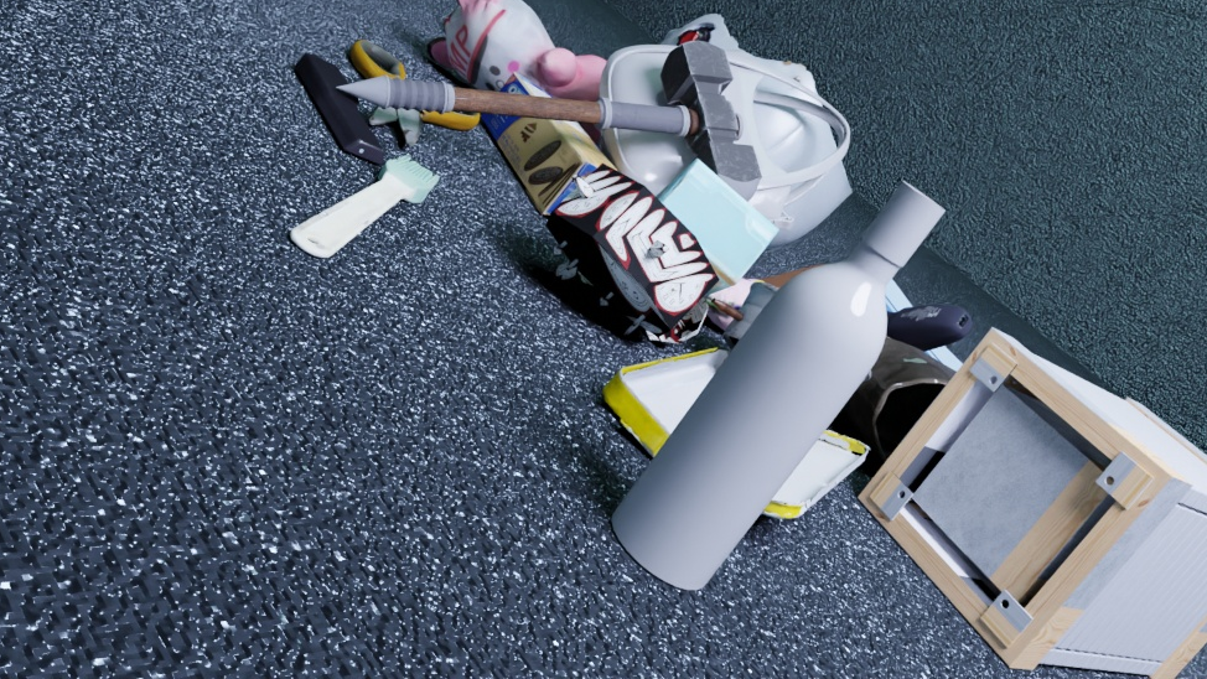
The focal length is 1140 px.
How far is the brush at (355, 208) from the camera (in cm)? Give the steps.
Opposite edges: (306, 253), (426, 167)
Actual size across the line of sight ≈ 8.6 cm
Size in the image = √((426 - 306)² + (253 - 167)²) = 148 px
Distance = focal length × actual size / size in the image = 1140 × 8.6 / 148 = 66.2 cm
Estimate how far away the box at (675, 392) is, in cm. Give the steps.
Opposite edges: (629, 365), (824, 496)
Actual size across the line of sight ≈ 14.1 cm
Size in the image = √((824 - 629)² + (496 - 365)²) = 235 px
Distance = focal length × actual size / size in the image = 1140 × 14.1 / 235 = 68.4 cm
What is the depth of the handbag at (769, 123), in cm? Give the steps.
Opposite edges: (601, 84), (851, 190)
Actual size across the line of sight ≈ 23.9 cm
Size in the image = √((851 - 601)² + (190 - 84)²) = 272 px
Distance = focal length × actual size / size in the image = 1140 × 23.9 / 272 = 100.2 cm
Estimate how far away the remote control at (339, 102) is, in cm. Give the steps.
Opposite edges: (307, 53), (374, 164)
Actual size across the line of sight ≈ 8.9 cm
Size in the image = √((374 - 307)² + (164 - 53)²) = 130 px
Distance = focal length × actual size / size in the image = 1140 × 8.9 / 130 = 78.0 cm
